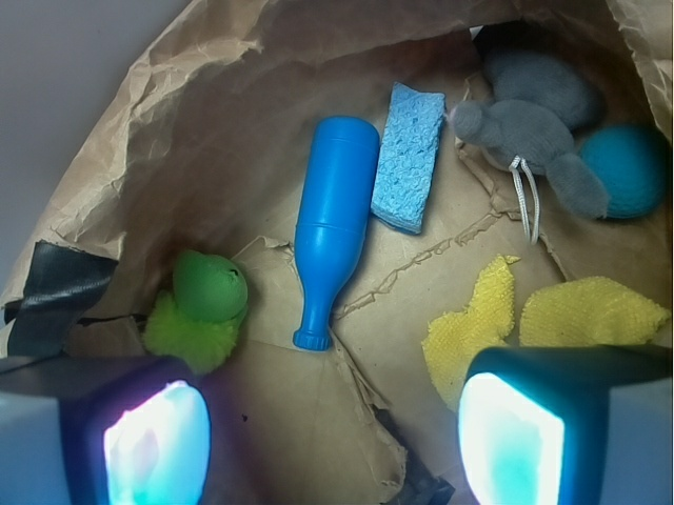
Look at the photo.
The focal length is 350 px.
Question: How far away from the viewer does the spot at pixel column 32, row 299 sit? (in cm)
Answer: Estimated at 9.6 cm.

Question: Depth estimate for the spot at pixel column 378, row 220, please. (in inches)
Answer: Roughly 7.1 in from the viewpoint.

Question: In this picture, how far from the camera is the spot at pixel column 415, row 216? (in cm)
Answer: That's 15.6 cm.

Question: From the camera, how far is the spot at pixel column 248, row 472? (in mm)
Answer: Estimated at 181 mm.

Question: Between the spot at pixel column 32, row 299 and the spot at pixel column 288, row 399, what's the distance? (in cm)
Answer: My estimate is 12.5 cm.

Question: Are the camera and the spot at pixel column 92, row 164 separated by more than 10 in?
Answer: No

